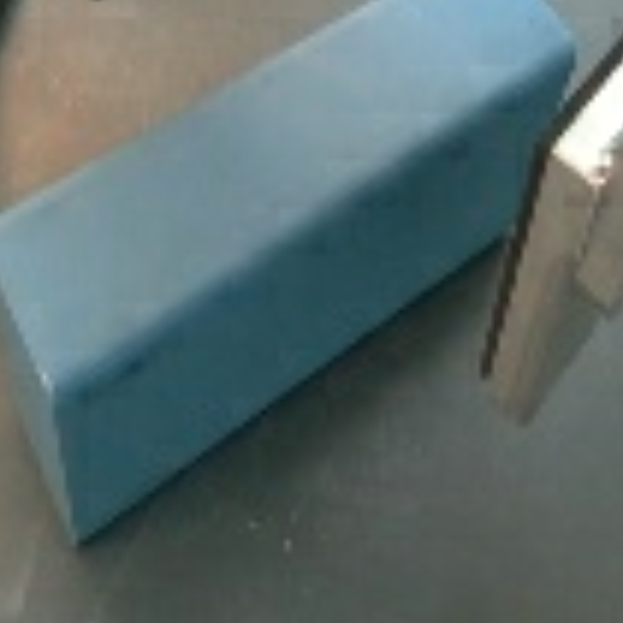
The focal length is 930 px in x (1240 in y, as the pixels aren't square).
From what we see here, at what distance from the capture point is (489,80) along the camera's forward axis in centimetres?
15.4

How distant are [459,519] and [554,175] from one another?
0.07 meters

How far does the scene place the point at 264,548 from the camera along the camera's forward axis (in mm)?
158

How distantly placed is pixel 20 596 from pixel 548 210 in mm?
95

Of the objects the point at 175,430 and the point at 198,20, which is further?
the point at 198,20

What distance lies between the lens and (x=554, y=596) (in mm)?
161

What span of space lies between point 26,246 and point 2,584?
0.05m

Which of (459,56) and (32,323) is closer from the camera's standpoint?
(32,323)

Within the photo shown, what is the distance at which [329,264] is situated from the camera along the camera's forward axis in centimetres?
14.8

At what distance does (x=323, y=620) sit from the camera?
0.15 metres

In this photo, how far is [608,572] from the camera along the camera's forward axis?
164 millimetres

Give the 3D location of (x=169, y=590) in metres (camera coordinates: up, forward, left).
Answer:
(-0.035, 0.153, 0.024)

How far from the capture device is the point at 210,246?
134mm

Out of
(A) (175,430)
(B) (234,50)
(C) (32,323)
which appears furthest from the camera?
(B) (234,50)

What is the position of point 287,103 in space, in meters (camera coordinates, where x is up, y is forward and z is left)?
(0.025, 0.147, 0.004)

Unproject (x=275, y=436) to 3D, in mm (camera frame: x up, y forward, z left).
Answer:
(-17, 168, 7)

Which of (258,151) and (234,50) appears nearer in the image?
(258,151)

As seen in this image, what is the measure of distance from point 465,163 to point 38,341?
0.07 meters

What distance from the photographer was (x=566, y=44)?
160 millimetres

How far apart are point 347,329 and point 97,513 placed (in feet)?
0.16

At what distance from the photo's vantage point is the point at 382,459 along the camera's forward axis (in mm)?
168

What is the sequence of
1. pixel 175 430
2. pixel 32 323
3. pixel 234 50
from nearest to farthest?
pixel 32 323
pixel 175 430
pixel 234 50
